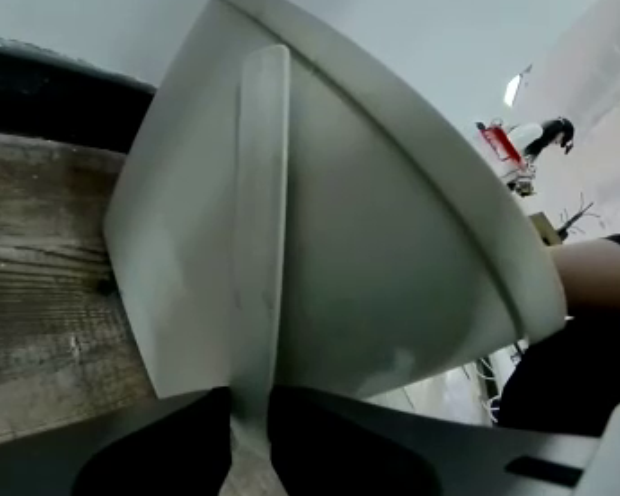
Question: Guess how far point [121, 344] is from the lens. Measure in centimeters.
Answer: 16.8 centimetres

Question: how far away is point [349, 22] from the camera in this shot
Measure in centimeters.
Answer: 34.1 centimetres

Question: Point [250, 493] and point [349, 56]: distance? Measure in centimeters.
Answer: 29.4 centimetres

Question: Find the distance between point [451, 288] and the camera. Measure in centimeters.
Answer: 8.2 centimetres

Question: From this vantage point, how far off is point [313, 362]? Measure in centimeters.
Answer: 10.1 centimetres

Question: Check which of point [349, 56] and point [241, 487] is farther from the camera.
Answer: point [241, 487]

